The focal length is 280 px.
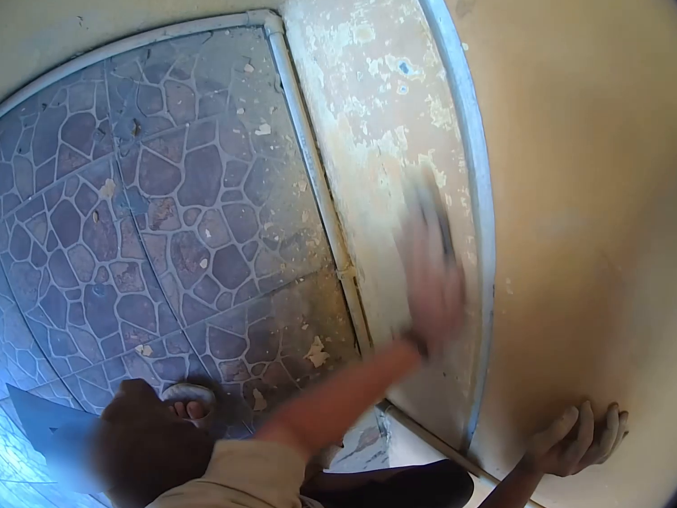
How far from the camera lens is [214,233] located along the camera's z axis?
15.13 inches

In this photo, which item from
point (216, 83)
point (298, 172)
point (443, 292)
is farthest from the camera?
point (298, 172)

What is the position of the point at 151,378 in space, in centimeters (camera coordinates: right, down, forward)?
(-32.0, 22.0, 36.1)

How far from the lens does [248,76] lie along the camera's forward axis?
13.88 inches

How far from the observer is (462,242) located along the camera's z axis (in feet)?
0.893

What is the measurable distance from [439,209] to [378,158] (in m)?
0.105

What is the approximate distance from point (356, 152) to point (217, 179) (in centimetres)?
20.5

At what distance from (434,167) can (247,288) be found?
1.088ft

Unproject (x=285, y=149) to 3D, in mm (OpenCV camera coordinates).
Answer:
(-85, -167, 415)

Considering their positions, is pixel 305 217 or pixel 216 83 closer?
pixel 216 83

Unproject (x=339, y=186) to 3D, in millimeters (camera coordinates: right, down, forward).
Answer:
(2, -106, 427)

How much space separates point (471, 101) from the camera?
209 millimetres

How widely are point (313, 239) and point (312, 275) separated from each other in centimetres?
6.4

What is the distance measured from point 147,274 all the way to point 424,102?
42.7cm

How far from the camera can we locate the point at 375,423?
2.234ft

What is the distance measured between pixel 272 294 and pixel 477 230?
1.102 feet

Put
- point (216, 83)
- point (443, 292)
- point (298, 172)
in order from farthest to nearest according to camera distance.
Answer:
point (298, 172) → point (216, 83) → point (443, 292)

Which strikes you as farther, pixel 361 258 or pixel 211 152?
pixel 361 258

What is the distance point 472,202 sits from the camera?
0.247 m

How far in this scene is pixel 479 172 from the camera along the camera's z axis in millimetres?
235

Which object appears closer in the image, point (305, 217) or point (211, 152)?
point (211, 152)

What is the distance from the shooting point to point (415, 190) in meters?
0.285

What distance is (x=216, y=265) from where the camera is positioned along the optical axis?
0.396 m
